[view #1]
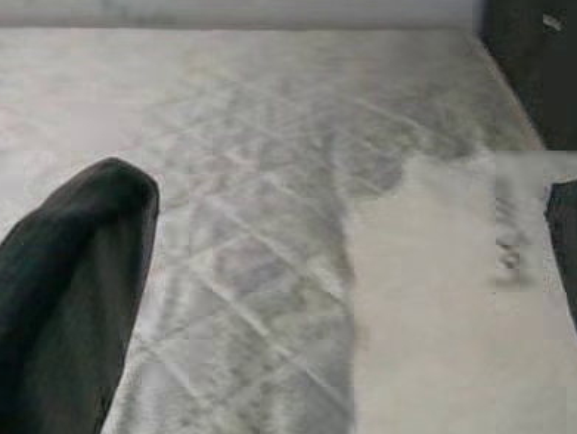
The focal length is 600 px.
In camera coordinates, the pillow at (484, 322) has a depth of 41.7 cm.
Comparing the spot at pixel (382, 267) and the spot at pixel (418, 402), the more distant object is the spot at pixel (382, 267).
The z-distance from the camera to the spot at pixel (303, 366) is 57.6 cm.
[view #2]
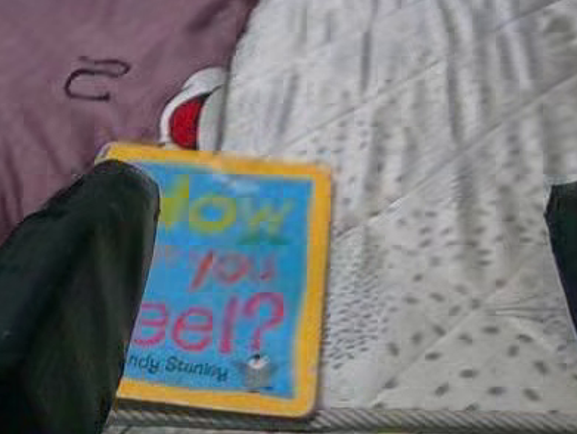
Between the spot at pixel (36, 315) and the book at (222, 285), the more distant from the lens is the book at (222, 285).
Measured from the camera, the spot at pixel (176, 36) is 52.7 cm away.
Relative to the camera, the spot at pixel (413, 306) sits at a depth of 35.8 cm.
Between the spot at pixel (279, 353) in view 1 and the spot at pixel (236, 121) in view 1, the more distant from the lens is the spot at pixel (236, 121) in view 1.
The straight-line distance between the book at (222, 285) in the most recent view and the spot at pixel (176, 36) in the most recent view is 26.8 cm.
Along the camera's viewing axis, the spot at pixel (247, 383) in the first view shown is 56.1 cm out.
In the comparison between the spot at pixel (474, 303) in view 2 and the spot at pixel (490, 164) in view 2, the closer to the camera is the spot at pixel (474, 303) in view 2.
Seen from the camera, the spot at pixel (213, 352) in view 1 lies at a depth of 59.1 cm.
